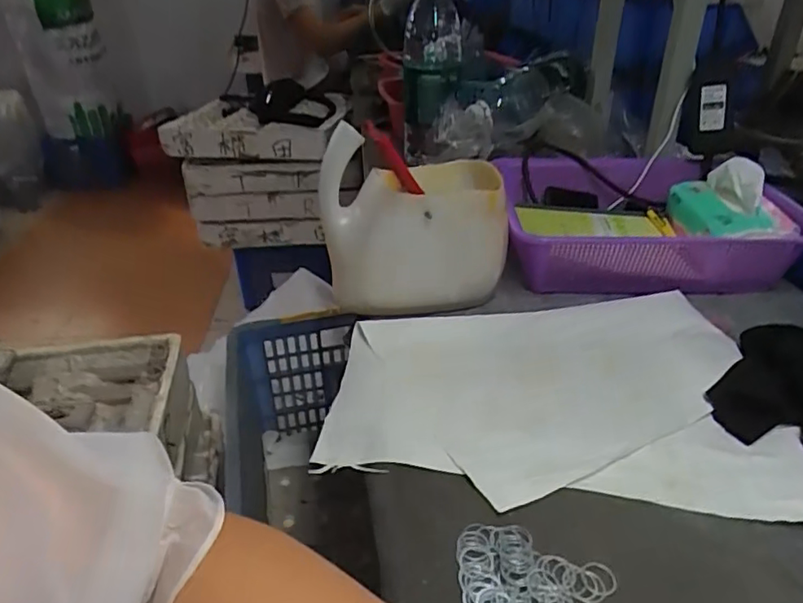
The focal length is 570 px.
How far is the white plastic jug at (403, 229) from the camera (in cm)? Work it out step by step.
Endpoints: (345, 121), (347, 311)
Actual size ≈ 21.2 cm
Size in pixels = √((347 − 345)² + (311 − 121)²) = 190 px
Depth = focal length × actual size / size in pixels = 570 × 21.2 / 190 = 63.6 cm
